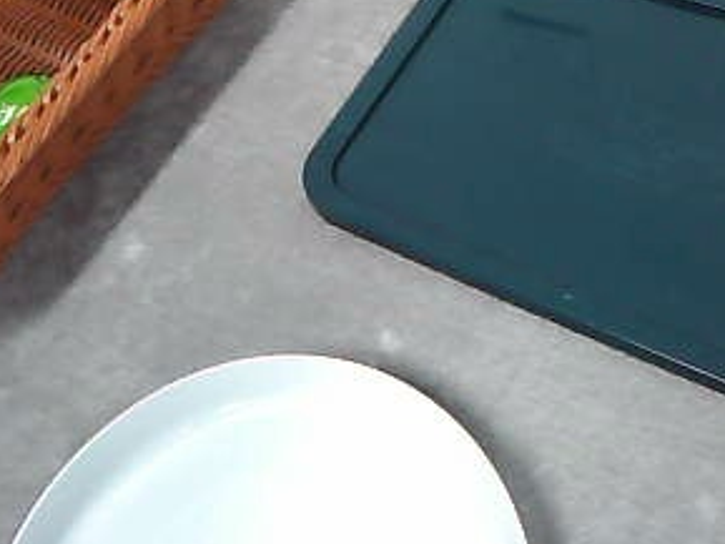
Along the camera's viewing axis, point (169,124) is 50.9cm out.
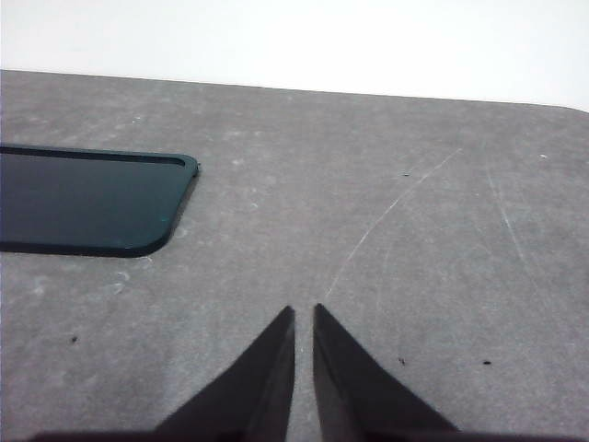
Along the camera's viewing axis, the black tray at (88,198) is 36.5cm out.
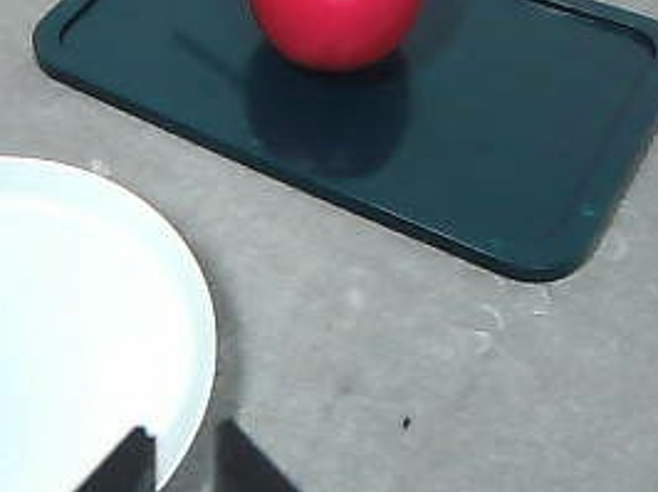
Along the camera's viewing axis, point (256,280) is 44.0cm out.
